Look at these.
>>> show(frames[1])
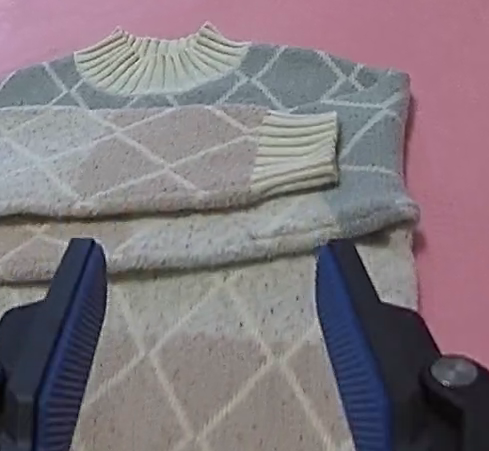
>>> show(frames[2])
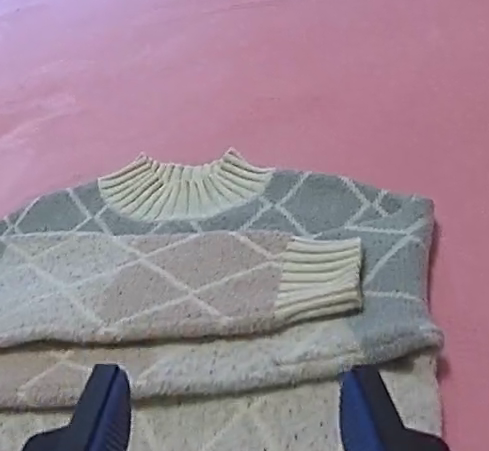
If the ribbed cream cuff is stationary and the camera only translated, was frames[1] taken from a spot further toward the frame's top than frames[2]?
no
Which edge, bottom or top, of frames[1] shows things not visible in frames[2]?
bottom
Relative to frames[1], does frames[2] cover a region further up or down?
up
